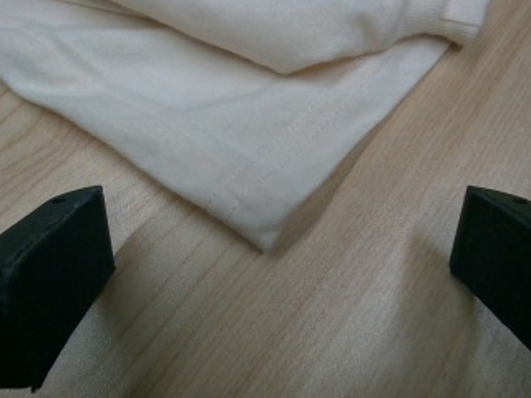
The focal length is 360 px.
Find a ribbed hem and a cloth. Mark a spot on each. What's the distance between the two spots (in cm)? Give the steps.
Ribbed hem: at (448, 19), depth ~ 11.6 cm
Cloth: at (239, 131), depth ~ 11.2 cm
Gap across the image ~ 7.8 cm
Depth gap = 11.6 - 11.2 = 0.4 cm
Total distance = sqrt(gap across the image**2 + depth gap**2) = sqrt(7.8**2 + 0.4**2) = 7.8 cm
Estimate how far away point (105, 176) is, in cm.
10.8
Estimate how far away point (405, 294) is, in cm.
9.3
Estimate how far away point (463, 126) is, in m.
0.114
